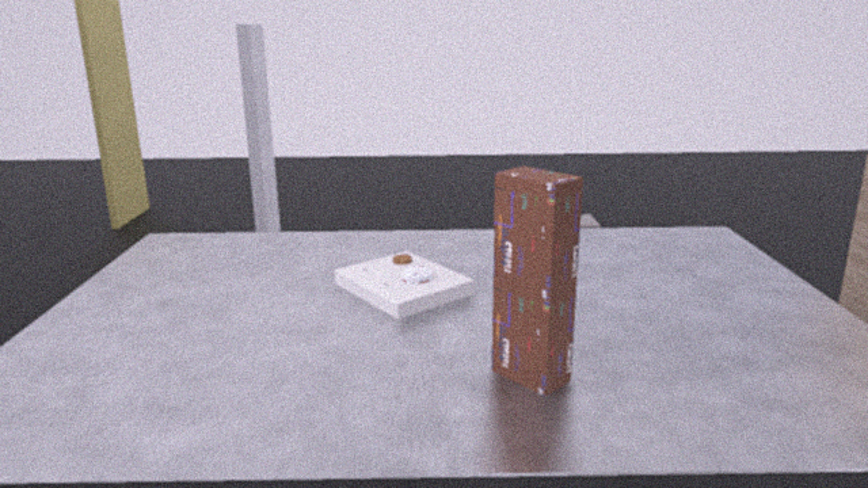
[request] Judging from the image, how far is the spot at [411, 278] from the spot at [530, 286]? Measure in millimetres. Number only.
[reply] 321
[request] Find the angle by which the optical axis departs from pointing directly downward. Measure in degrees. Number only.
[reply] 72
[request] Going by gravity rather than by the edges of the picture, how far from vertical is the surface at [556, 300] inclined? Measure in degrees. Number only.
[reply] 0
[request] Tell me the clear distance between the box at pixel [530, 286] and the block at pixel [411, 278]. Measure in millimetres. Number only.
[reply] 195
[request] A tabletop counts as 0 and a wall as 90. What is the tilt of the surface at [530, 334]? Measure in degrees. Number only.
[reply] 90
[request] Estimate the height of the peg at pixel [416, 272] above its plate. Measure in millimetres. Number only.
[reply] 11
